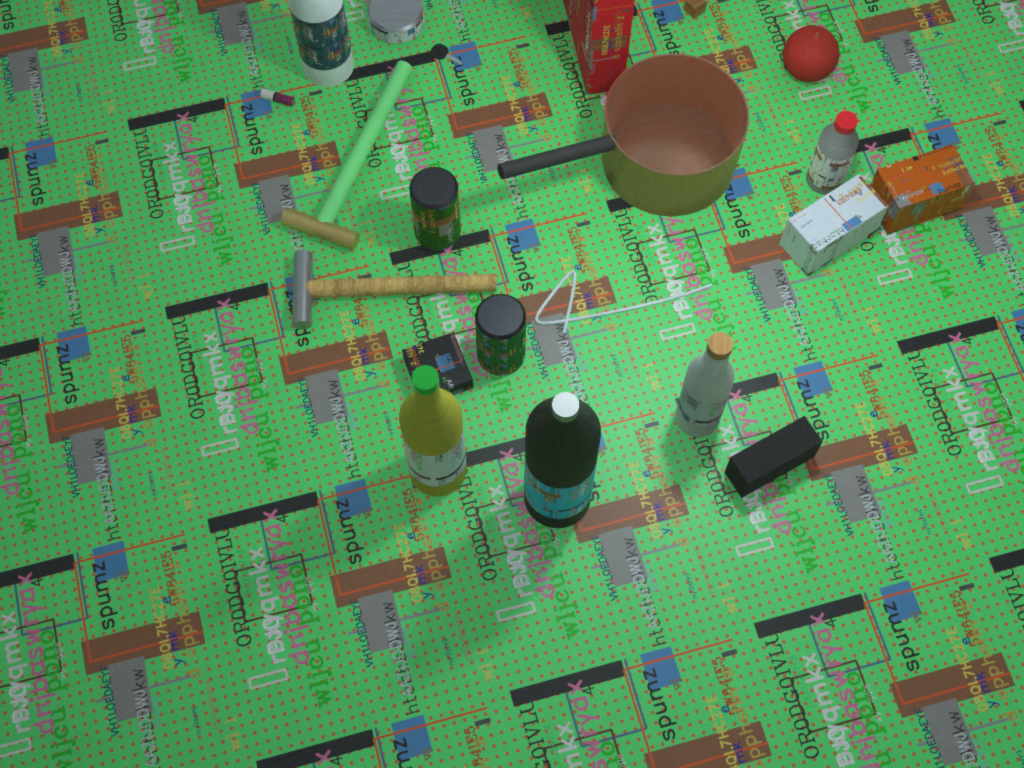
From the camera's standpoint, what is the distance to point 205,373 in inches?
76.30

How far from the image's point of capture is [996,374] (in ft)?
6.358

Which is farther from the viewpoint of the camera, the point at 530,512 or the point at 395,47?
the point at 395,47

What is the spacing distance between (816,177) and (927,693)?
2.386 feet

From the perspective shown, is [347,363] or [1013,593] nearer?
[1013,593]

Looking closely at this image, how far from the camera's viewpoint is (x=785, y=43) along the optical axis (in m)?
2.099

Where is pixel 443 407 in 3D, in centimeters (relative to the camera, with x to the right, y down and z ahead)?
(-8.0, 2.7, 166.9)

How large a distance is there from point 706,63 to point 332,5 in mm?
527

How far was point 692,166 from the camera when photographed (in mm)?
2064

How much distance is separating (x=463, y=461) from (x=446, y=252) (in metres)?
0.345

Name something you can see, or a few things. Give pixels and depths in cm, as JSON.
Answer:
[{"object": "hammer", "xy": [372, 287], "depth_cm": 196.4}, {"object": "can", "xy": [500, 334], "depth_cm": 182.6}]

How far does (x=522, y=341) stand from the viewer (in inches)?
73.66

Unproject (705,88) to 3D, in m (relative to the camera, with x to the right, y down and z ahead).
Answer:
(0.278, -0.425, 2.053)

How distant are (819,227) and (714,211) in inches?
6.42

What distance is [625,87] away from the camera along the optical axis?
2.032 m

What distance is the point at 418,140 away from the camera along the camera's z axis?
6.846 ft

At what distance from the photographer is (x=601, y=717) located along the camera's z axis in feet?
5.754
